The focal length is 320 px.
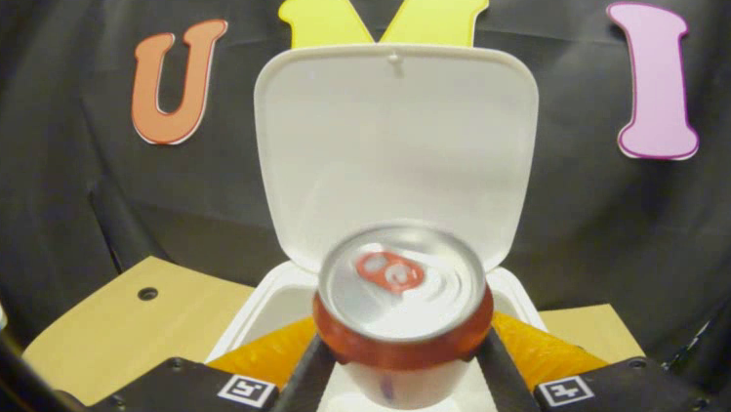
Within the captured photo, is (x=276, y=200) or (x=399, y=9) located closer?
(x=276, y=200)

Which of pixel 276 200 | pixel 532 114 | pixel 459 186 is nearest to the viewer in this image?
pixel 532 114

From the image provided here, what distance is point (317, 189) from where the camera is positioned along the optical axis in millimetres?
221

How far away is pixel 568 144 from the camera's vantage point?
0.37 meters

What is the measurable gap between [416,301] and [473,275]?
0.070ft

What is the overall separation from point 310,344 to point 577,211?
44.7 cm

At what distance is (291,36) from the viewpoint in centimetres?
44.1

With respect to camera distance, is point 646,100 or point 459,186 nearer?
point 459,186

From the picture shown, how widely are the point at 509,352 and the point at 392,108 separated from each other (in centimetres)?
16.3

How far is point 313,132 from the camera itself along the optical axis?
19.8 cm

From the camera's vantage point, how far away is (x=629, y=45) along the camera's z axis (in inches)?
10.65

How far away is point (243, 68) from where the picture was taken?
483 mm

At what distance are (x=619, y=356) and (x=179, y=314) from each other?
32.64 inches

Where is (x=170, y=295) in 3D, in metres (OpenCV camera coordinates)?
(-0.451, 0.239, 0.579)

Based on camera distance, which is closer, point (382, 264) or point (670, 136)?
point (382, 264)

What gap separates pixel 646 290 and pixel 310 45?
0.83 meters

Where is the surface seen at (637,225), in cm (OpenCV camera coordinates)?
(44.9, 5.3, 37.4)

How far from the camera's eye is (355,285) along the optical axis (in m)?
0.10

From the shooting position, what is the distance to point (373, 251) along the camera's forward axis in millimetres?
107

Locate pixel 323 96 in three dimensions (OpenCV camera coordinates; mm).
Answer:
(-28, -77, 185)

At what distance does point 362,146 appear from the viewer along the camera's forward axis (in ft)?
0.66

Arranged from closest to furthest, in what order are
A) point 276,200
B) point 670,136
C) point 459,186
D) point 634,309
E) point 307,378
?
point 307,378 < point 459,186 < point 276,200 < point 670,136 < point 634,309

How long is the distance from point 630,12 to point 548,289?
1.853 feet
